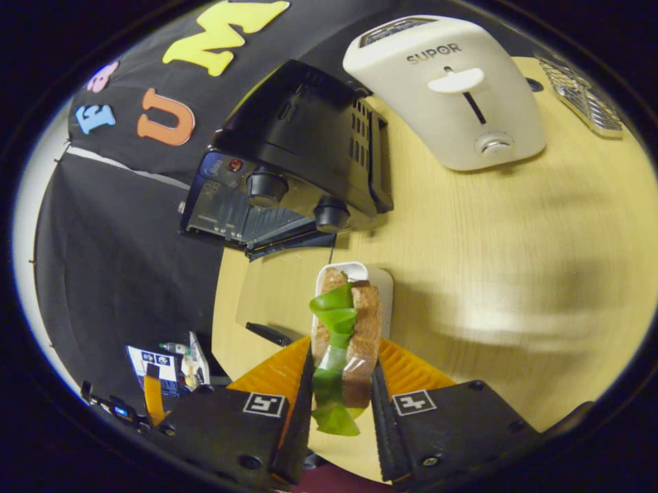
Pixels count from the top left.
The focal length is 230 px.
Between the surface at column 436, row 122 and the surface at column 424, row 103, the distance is 2.3cm.
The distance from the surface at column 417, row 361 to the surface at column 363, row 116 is 30.1cm.
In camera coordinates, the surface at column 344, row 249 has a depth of 28.3cm.
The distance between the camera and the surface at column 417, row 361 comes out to 9.6cm.
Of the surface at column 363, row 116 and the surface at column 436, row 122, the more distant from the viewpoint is the surface at column 363, row 116.
